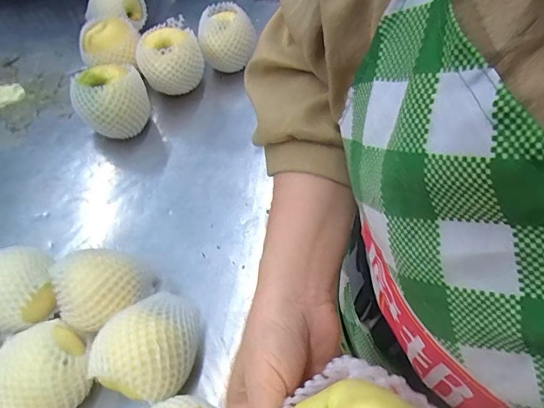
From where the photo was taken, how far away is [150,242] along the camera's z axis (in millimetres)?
525

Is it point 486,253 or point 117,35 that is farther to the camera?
point 117,35

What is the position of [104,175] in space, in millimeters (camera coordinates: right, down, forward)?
(-229, -39, 574)

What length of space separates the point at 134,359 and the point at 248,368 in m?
0.176

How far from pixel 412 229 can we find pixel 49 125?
60.5 centimetres

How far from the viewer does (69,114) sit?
64.2cm

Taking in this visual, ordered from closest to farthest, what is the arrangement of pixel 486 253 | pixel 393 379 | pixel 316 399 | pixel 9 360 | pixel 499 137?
1. pixel 499 137
2. pixel 486 253
3. pixel 316 399
4. pixel 393 379
5. pixel 9 360

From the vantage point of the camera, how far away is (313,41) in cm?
27.2

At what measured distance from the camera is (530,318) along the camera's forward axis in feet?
0.531

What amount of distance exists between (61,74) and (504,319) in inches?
28.31

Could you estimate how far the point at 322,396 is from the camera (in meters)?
0.187

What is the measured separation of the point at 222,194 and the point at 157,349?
9.37 inches

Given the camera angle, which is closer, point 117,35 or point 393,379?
point 393,379

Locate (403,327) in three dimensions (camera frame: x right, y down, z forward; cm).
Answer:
(7.3, 6.8, 23.3)

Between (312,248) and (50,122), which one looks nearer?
(312,248)

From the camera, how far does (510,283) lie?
0.164 m

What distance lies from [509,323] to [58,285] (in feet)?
1.266

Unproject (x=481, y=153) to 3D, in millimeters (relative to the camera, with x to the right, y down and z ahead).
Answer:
(73, -18, 146)

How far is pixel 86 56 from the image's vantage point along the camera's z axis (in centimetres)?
61.7

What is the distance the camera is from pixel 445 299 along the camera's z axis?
0.614 feet

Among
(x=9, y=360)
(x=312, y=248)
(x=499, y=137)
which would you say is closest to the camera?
(x=499, y=137)

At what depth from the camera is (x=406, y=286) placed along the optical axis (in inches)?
8.08

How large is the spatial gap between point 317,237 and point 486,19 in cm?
16.1
